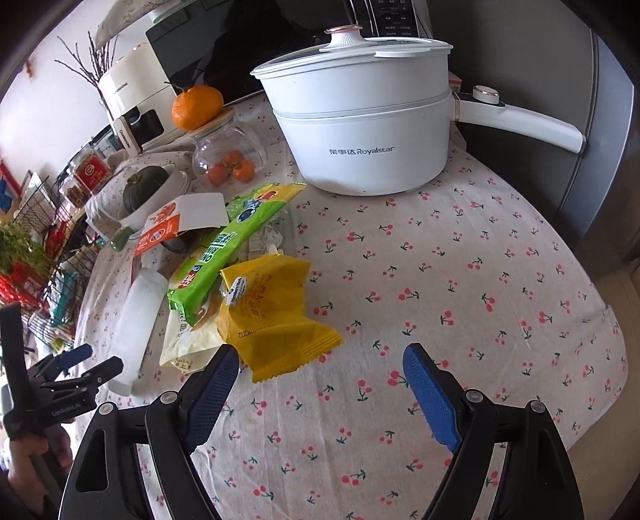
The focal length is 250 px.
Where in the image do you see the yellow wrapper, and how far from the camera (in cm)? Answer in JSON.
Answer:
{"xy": [272, 312], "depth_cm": 15.1}

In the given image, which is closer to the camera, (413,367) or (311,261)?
(413,367)

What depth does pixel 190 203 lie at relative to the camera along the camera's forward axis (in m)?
0.304

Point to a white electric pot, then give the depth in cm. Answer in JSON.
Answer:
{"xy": [360, 136], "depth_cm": 20.2}

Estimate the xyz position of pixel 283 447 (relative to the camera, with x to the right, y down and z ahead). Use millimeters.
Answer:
(-31, 134, 164)

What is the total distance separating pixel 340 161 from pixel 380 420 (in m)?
0.242

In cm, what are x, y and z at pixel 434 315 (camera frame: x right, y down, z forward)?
(9.6, 2.9, 19.3)

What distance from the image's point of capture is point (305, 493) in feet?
0.455

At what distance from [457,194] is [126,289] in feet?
1.694

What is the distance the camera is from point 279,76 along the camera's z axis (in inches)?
6.55

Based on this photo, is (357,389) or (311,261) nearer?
(357,389)

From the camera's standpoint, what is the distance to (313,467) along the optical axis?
0.496 feet

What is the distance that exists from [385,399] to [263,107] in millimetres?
495

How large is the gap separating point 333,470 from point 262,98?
1.802 ft

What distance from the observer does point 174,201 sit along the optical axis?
31.7cm

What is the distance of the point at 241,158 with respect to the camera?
0.350 m

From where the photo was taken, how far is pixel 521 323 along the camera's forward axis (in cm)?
16.2

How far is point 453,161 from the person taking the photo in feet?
0.940

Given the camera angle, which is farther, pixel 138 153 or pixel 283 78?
pixel 138 153
